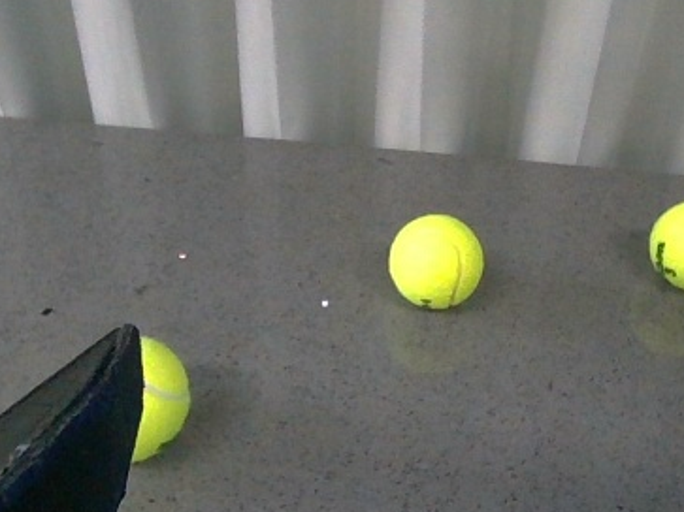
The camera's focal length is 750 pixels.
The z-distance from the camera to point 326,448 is 441 millimetres.
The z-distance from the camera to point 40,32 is 758 millimetres.
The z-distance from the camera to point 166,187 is 680 millimetres.
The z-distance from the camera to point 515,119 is 721 millimetres.
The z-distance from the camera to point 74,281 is 561 millimetres.
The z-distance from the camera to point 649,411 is 469 millimetres.
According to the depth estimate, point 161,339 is 513 millimetres from the camera.
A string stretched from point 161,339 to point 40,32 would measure 416 millimetres.
